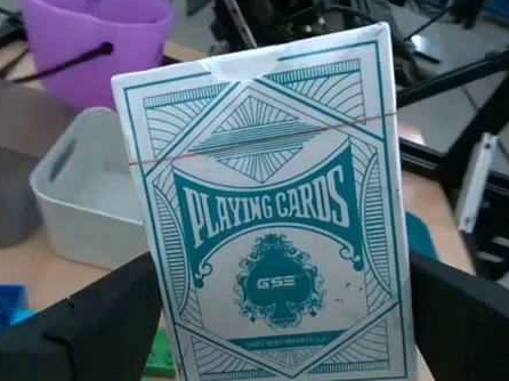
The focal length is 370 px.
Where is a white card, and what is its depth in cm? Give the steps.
Pixel: (259, 126)
Edges: (151, 250), (400, 201)
Apparent size = √((400 - 151)² + (250 - 201)²) = 254 px
Real size ≈ 6.2 cm
Depth = focal length × real size / apparent size = 370 × 6.2 / 254 = 9.0 cm
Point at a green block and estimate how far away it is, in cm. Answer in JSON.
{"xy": [161, 366], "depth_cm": 27.2}
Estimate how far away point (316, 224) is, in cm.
8.9
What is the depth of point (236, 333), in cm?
9.6
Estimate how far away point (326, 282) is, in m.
0.092
